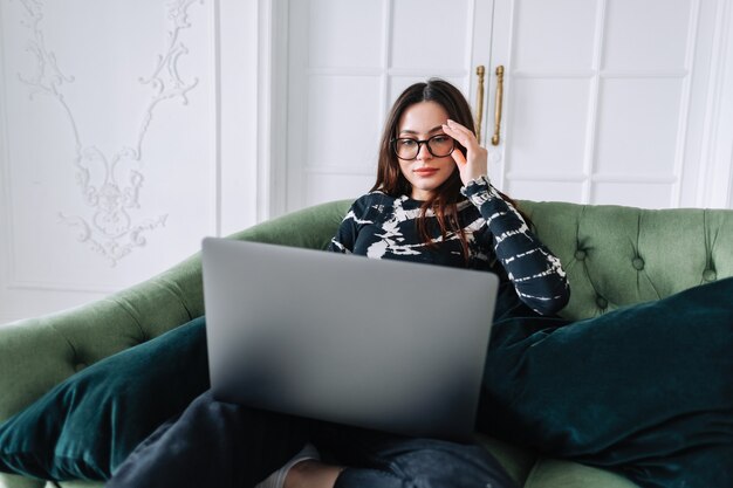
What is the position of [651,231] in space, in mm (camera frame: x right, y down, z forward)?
(637, -29, 1254)

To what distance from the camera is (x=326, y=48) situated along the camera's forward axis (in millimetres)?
2359

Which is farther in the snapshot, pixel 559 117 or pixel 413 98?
pixel 559 117

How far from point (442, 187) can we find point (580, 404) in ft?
1.94

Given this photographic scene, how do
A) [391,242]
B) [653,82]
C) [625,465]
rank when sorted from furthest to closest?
[653,82], [391,242], [625,465]

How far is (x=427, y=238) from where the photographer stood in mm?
1241

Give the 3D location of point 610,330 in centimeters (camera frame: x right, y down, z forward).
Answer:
(41, 15, 94)

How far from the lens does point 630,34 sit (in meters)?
2.24

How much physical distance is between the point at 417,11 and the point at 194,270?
1.57 meters

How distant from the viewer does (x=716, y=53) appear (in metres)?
2.20

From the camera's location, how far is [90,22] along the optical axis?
2281mm

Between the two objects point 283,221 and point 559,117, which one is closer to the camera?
point 283,221

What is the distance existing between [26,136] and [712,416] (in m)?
2.58

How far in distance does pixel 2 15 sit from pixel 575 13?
7.57ft

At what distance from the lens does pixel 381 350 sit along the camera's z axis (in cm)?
67

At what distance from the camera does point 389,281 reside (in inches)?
25.3

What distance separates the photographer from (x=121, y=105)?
2.32 m

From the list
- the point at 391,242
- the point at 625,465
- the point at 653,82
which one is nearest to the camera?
the point at 625,465

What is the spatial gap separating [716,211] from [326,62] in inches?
63.9

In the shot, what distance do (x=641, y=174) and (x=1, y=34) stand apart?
8.80ft

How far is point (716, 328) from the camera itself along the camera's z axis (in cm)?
87

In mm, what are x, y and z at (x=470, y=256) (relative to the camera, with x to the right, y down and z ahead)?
(224, 28, 1216)

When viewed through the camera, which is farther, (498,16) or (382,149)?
(498,16)
